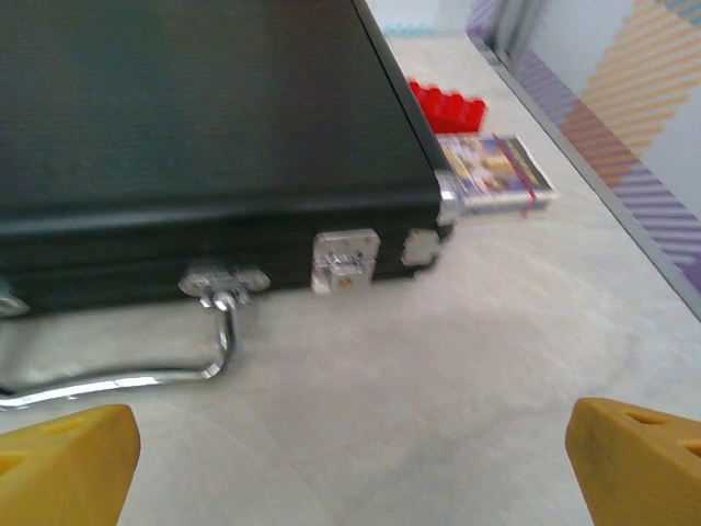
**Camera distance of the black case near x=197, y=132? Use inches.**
7.2 inches

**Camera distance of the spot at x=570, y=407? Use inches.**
7.6 inches

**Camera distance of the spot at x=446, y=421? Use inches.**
7.2 inches

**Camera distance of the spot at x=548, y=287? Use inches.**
9.2 inches

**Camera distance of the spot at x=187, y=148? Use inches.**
6.9 inches

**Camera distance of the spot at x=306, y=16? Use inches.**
10.3 inches

